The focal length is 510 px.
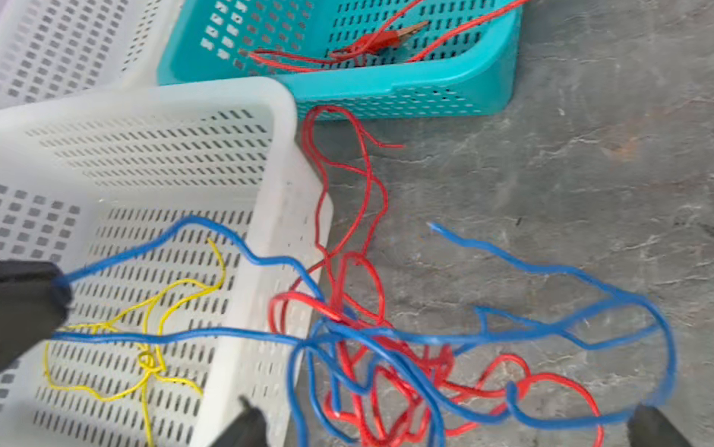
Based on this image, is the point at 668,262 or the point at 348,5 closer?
the point at 668,262

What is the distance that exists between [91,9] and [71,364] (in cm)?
36.2

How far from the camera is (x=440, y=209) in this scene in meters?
0.345

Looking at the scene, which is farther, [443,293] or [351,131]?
[351,131]

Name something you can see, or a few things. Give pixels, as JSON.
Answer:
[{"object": "yellow cable", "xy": [146, 358]}]

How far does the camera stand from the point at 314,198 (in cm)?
35.2

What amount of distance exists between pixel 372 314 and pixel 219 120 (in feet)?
0.506

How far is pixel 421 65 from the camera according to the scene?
0.254 metres

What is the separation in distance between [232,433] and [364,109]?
292mm

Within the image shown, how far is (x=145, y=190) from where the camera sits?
490 millimetres

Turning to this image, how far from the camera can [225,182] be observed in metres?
0.425

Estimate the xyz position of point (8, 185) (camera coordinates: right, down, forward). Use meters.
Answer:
(-0.288, -0.036, 0.493)

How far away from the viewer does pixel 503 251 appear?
31.2cm

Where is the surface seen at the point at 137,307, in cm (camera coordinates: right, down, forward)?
(-17.0, 5.8, 46.3)

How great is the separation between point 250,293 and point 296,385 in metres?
0.120

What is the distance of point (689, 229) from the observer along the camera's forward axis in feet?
0.841

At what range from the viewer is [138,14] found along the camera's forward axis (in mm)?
639

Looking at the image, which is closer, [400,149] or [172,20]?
[400,149]
